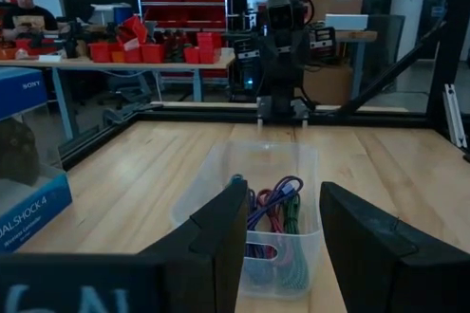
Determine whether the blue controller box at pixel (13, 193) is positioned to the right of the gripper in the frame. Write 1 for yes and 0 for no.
0
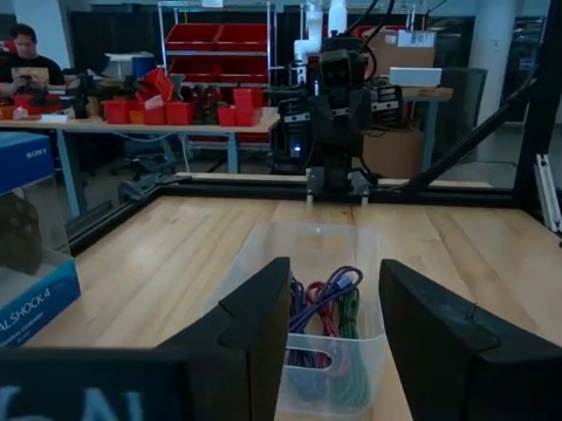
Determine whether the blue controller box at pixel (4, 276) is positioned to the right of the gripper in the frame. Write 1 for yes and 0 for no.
0
